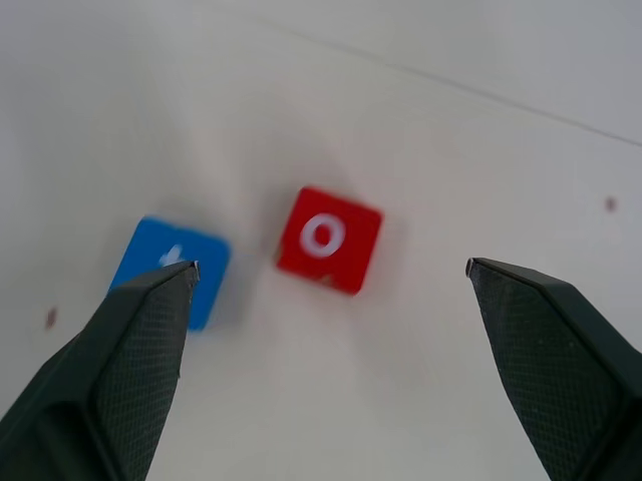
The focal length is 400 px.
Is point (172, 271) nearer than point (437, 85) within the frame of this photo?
Yes

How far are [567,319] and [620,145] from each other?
18.4 cm

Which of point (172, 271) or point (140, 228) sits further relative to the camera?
point (140, 228)

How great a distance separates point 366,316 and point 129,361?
11.2 cm

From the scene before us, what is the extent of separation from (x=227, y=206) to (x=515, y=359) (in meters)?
0.131

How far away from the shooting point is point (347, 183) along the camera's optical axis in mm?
180

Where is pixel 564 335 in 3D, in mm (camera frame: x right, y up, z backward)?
(42, -16, -67)

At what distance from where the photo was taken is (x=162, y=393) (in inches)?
3.08

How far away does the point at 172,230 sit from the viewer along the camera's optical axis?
6.07 inches

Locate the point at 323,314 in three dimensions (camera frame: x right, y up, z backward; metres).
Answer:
(0.003, -0.031, -0.165)

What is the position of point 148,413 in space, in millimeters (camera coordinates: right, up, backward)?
(-30, -32, -72)

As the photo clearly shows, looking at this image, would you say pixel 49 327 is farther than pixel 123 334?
Yes

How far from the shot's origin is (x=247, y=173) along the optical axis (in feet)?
0.600

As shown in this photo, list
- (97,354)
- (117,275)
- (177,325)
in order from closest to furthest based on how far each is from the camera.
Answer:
(97,354) < (177,325) < (117,275)

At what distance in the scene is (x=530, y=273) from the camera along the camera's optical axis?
0.086 metres

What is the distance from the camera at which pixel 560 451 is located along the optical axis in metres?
0.067

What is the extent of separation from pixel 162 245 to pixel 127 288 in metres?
0.078

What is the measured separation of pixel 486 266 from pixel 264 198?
0.107 m

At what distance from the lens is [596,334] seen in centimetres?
6.4

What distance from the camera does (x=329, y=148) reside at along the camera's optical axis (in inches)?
7.36

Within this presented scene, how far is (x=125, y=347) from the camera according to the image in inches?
2.51

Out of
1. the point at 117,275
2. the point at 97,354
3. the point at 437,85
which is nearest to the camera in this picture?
the point at 97,354
